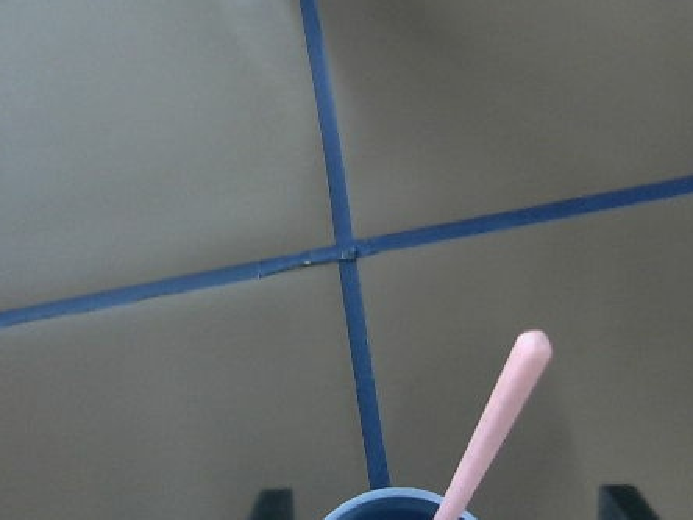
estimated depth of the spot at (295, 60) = 17.4 inches.
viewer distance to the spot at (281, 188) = 16.5 inches.
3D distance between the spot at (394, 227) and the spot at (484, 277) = 2.2 inches.
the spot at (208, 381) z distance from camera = 15.4 inches.
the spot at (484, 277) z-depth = 15.1 inches.
